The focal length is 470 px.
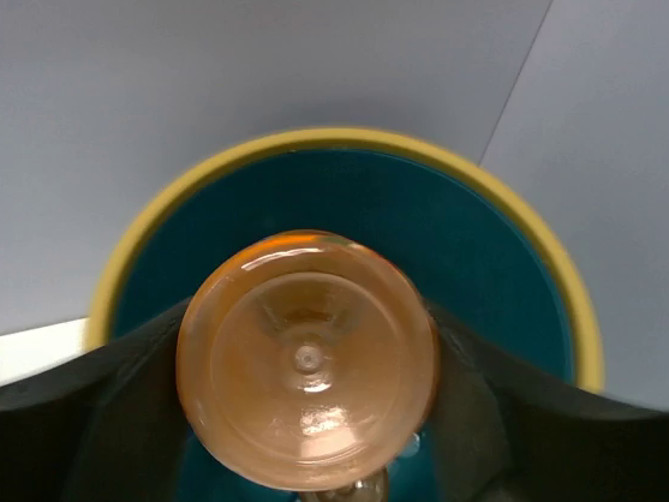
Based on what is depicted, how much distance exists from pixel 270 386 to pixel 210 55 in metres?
0.255

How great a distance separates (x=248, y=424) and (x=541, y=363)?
19.9 cm

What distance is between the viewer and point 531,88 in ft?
1.257

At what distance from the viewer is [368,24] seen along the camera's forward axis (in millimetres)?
314

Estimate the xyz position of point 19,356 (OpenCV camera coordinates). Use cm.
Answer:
(-32.4, 10.8, 47.6)

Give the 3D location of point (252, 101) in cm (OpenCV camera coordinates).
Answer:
(-5.9, -10.8, 33.9)

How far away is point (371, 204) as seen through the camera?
323 mm

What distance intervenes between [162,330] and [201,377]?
0.015 meters

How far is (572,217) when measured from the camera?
368mm

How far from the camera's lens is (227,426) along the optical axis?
10.6 centimetres

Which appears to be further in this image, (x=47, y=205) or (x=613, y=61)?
(x=47, y=205)

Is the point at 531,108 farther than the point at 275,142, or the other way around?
the point at 531,108

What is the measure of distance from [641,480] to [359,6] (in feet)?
1.024

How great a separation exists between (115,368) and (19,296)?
0.449 metres

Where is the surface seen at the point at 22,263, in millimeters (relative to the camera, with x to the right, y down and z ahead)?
(-278, 11, 413)

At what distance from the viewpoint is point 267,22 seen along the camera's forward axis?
0.293m

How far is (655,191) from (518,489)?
0.957 feet

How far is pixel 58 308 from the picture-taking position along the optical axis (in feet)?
1.589

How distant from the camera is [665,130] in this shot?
0.277 metres

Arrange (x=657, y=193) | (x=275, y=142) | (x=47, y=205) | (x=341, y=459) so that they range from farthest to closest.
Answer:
(x=47, y=205), (x=657, y=193), (x=275, y=142), (x=341, y=459)

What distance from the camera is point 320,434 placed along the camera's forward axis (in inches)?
4.26

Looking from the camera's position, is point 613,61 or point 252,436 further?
point 613,61

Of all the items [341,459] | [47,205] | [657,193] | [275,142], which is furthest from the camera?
[47,205]
